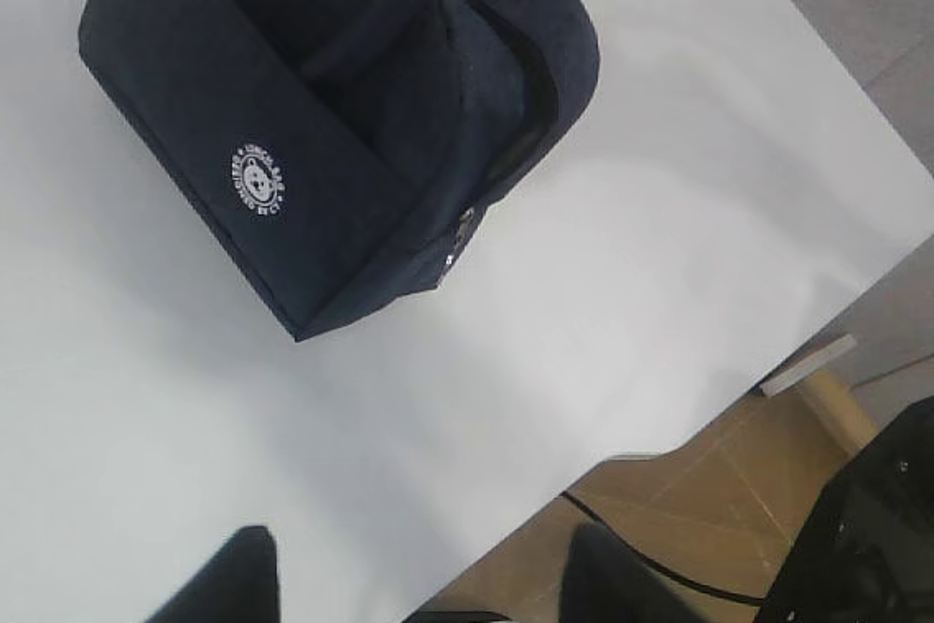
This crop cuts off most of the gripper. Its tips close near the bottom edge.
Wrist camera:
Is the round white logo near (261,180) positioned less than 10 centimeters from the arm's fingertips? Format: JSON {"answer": false}
